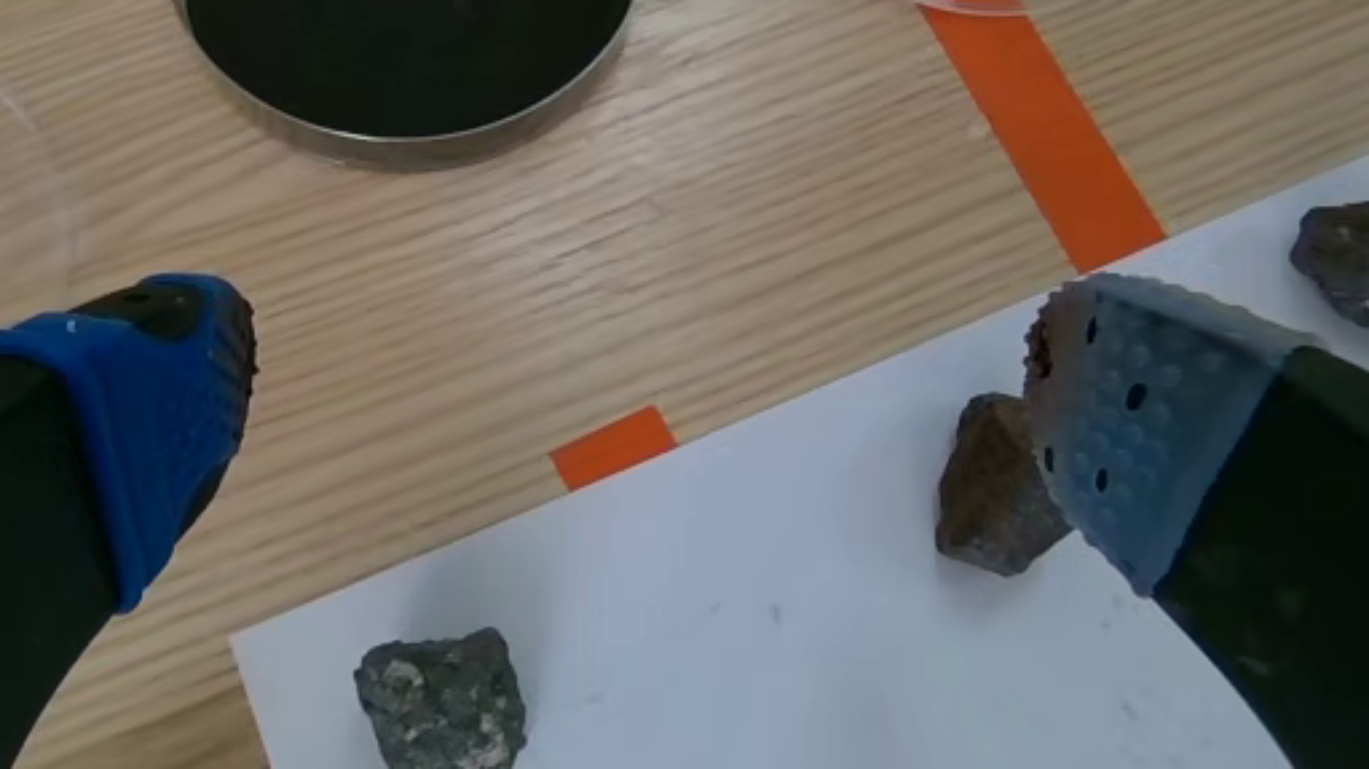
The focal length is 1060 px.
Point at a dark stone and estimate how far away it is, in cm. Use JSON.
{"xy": [446, 719], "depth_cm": 14.0}
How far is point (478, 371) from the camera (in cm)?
17.6
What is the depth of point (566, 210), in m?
0.187
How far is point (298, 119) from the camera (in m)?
0.184
